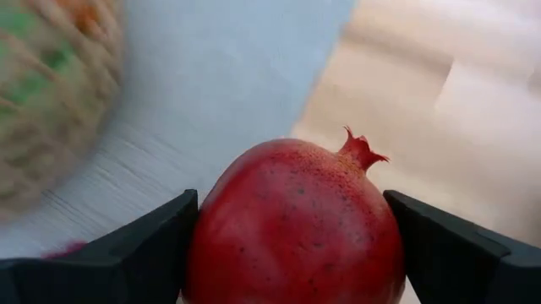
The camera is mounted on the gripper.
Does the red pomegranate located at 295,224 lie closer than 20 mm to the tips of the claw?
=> no
